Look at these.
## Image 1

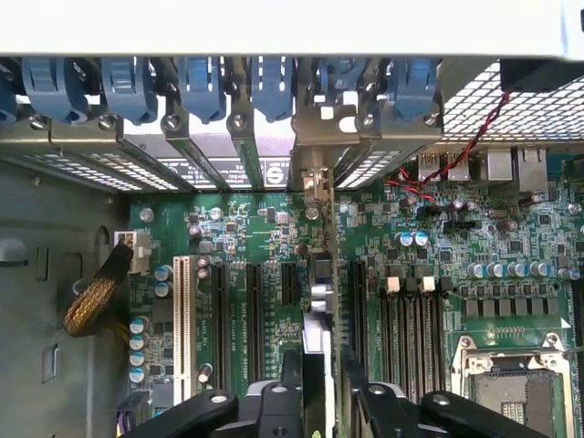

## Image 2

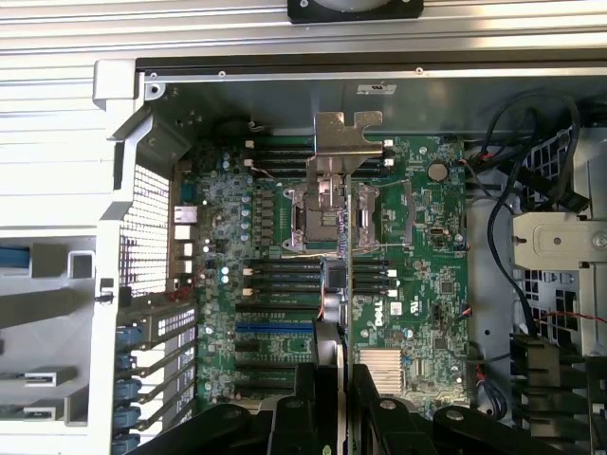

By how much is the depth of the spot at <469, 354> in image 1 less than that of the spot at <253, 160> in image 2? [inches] 7.3 in
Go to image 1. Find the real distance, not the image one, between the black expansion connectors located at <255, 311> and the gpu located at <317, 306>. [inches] 3.5 in
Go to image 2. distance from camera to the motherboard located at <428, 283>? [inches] 15.2 in
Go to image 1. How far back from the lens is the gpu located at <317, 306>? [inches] 5.4 in
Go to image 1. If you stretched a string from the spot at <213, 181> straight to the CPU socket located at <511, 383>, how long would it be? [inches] 8.5 in
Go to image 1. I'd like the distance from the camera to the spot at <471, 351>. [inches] 8.6 in
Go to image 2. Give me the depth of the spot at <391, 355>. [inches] 14.9 in
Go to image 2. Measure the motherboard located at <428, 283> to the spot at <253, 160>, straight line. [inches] 8.9 in
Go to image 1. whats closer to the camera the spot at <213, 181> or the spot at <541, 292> the spot at <213, 181>
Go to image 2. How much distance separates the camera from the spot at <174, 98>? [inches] 11.4 in
